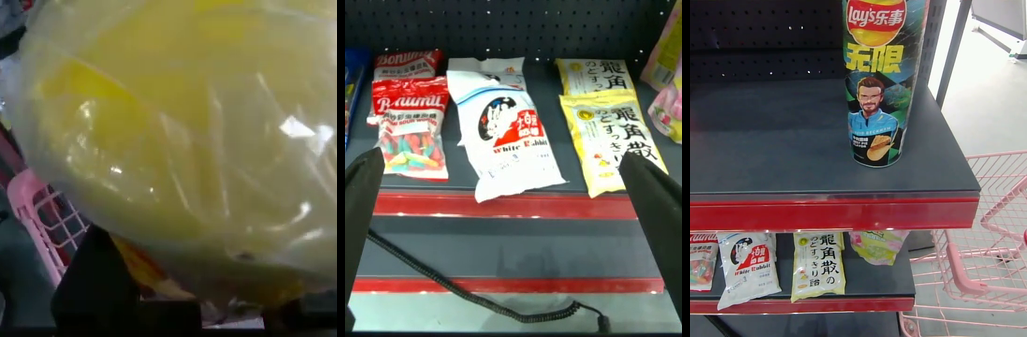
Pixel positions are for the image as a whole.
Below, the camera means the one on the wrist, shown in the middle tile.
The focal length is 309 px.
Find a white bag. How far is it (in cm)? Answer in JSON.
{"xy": [504, 126], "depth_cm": 45.0}
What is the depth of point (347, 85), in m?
0.527
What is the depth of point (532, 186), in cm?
42.7
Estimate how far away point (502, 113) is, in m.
0.449
